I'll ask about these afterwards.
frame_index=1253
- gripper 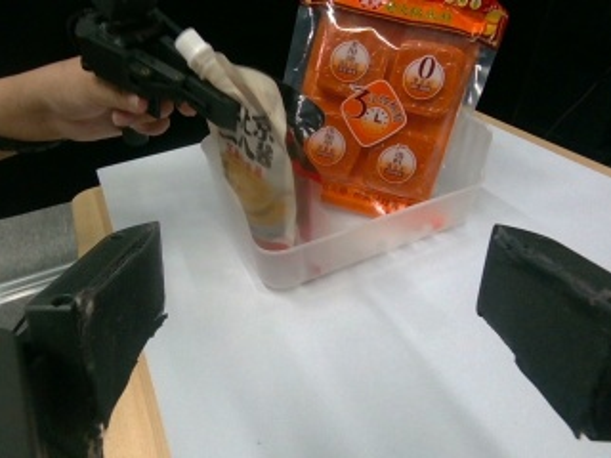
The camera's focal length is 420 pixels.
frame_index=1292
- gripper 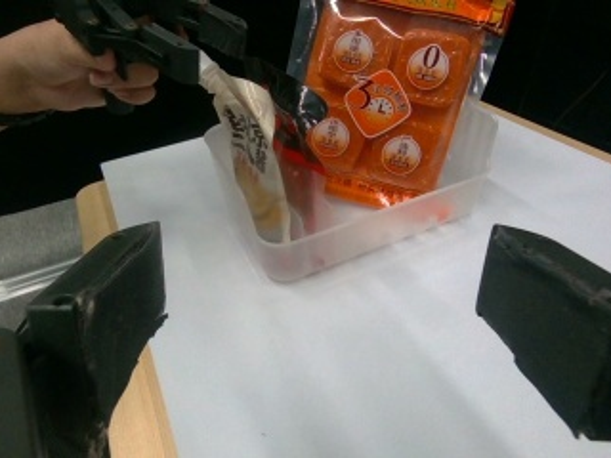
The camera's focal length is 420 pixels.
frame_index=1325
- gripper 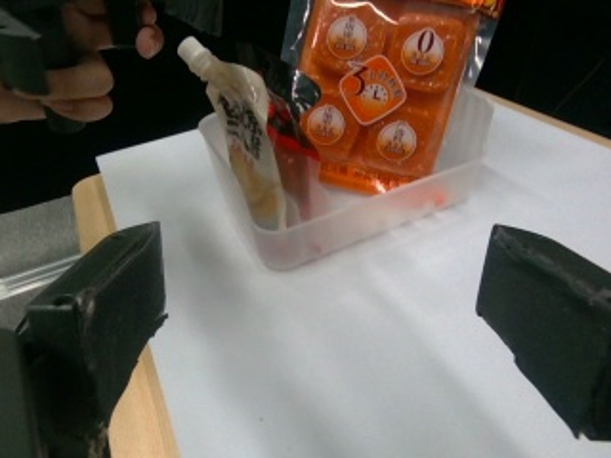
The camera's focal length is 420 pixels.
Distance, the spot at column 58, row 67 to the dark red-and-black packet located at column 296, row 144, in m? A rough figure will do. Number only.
0.16
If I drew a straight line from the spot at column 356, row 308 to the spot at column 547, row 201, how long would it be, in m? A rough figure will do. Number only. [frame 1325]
0.22
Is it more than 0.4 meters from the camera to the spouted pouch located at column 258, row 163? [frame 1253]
no
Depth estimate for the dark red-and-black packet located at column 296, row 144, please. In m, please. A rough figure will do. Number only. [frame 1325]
0.31
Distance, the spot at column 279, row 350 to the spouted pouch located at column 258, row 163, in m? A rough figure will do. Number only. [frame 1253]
0.14
